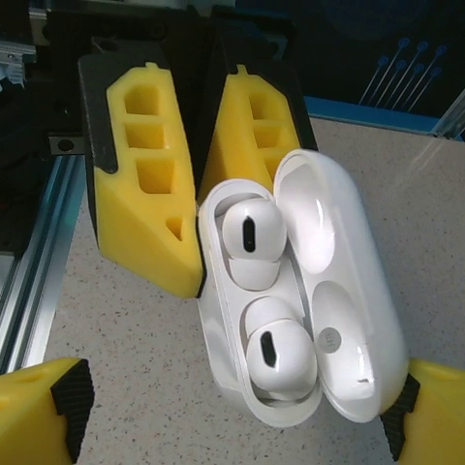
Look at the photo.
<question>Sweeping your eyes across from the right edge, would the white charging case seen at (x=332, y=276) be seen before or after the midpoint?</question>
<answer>Before.</answer>
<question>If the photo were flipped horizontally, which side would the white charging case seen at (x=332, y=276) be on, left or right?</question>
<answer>Left.</answer>
